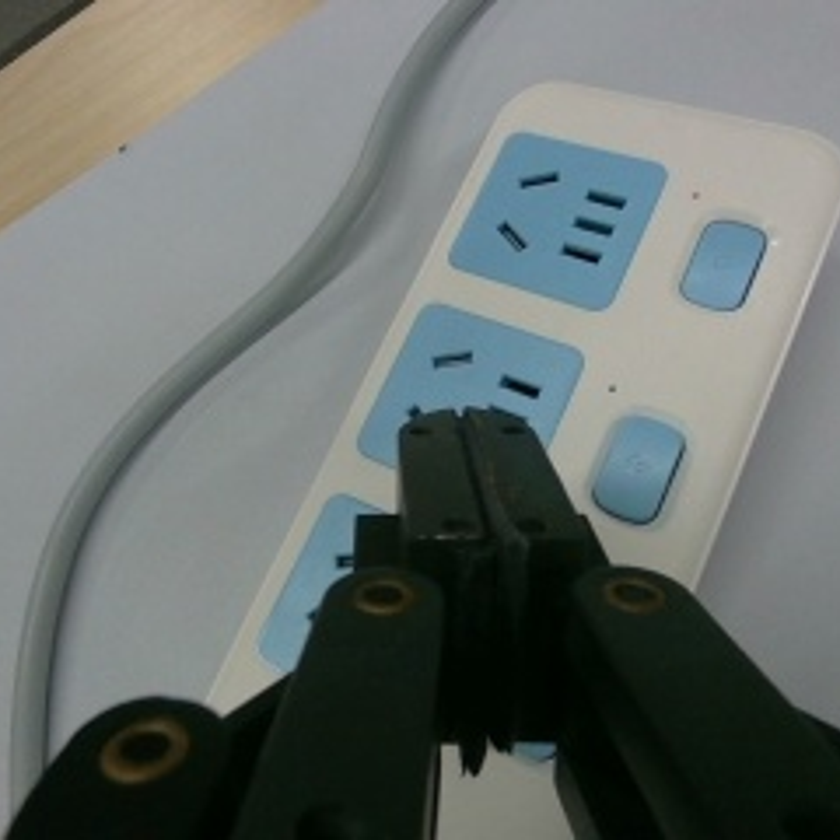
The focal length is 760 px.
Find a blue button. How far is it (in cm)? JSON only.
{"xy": [635, 467], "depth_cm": 13.1}
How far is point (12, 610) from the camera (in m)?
0.191
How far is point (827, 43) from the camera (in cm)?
18.1
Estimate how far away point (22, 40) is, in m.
1.400
